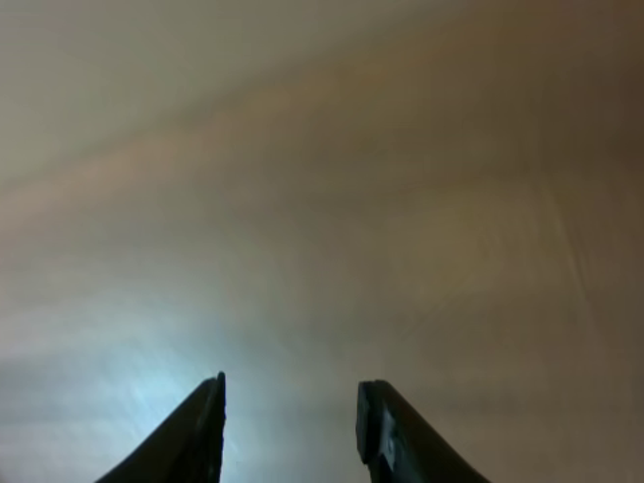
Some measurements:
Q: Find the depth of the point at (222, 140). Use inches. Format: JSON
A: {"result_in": 13.2}
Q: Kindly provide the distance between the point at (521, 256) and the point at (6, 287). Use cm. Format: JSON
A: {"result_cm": 41.9}
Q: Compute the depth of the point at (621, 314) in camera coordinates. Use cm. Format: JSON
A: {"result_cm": 19.8}
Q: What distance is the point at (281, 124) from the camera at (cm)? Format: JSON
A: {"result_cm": 31.8}
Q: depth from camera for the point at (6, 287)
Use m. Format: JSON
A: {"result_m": 0.378}
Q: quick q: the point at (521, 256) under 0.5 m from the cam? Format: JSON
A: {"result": true}
